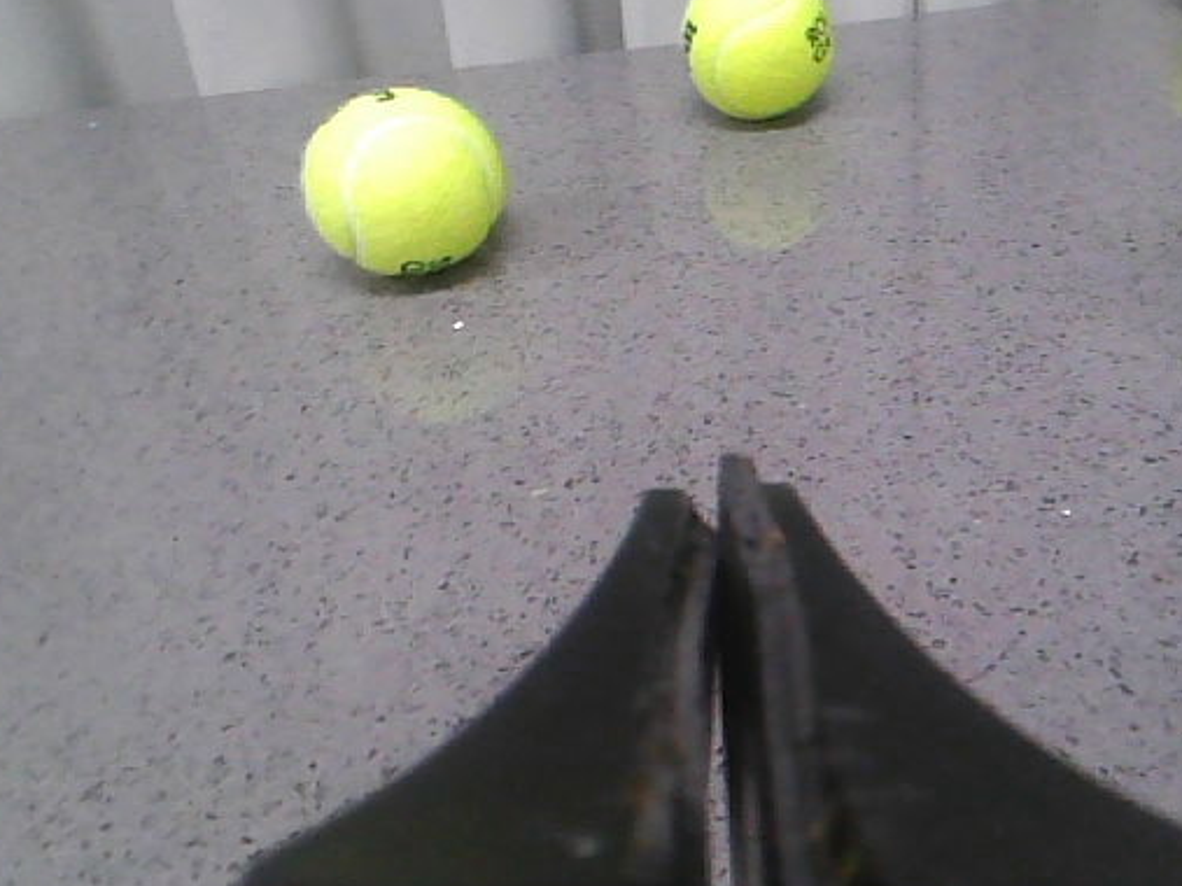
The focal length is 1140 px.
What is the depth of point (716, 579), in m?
0.113
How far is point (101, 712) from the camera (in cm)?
25.9
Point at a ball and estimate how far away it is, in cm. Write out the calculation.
Position in the image: (402, 169)
Edge pixels: (334, 113), (473, 251)
Size in the image = sqrt((473 - 334)**2 + (251 - 113)**2) = 196 px
Real size ~ 6.8 cm
Distance = focal length * real size / size in the image = 1140 * 6.8 / 196 = 39.6 cm
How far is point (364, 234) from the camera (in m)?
0.402
